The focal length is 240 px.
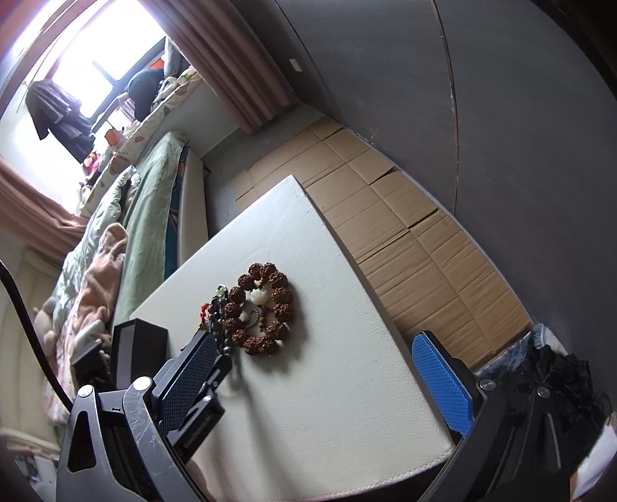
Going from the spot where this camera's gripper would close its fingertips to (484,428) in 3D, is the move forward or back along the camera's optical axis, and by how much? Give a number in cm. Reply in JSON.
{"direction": "back", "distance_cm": 8.7}

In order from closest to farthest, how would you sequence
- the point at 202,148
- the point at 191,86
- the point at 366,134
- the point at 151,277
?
the point at 151,277
the point at 366,134
the point at 191,86
the point at 202,148

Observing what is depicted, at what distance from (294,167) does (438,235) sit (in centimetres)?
75.5

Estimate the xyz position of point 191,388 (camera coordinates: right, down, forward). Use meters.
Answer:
(-0.050, 0.050, 0.079)

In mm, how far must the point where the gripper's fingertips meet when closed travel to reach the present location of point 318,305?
87

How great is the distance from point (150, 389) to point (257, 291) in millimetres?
179

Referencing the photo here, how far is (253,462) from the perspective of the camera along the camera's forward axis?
17.2 centimetres

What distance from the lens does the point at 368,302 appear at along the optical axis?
194 mm

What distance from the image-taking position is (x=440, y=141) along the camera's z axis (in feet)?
1.504

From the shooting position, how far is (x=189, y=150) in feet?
4.330

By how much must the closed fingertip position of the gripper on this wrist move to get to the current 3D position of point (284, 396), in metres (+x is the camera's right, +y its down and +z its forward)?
(-0.027, 0.083, 0.064)

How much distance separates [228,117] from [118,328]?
5.254 ft

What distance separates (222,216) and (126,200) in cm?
52.8

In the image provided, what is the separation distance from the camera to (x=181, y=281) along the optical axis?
341 millimetres

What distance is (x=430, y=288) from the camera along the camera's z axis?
58.5 centimetres

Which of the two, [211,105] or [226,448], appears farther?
[211,105]

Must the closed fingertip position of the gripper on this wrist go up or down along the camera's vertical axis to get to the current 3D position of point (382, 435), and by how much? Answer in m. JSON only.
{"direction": "down", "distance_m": 0.091}

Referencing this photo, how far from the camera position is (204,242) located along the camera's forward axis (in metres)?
0.908

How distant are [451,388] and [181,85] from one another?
1834 mm

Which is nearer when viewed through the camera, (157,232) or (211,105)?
(157,232)

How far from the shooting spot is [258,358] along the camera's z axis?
22.2 cm

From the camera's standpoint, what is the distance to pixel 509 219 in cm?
36.9

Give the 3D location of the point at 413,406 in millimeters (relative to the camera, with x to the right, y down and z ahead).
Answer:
(74, 102, 140)

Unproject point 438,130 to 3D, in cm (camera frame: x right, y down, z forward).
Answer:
(29.6, -31.6, 43.4)

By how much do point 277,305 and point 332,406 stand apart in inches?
4.10

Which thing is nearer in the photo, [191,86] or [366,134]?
[366,134]

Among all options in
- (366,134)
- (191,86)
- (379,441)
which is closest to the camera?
(379,441)
